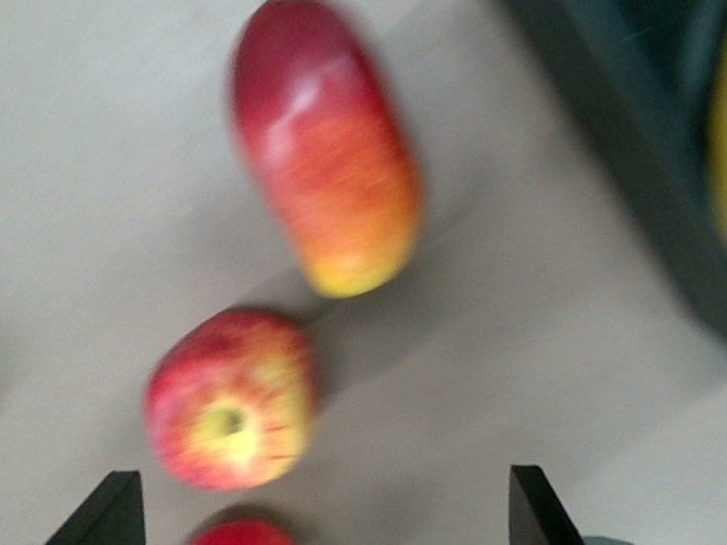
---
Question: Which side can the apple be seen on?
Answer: left

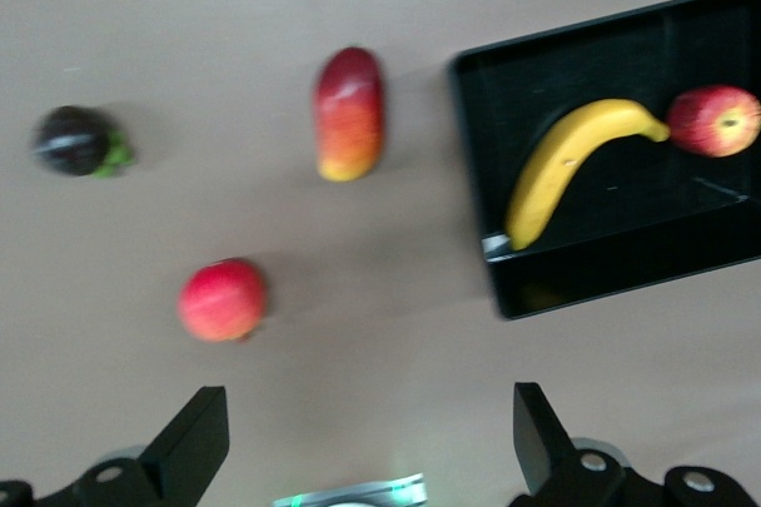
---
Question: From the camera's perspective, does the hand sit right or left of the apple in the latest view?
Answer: left

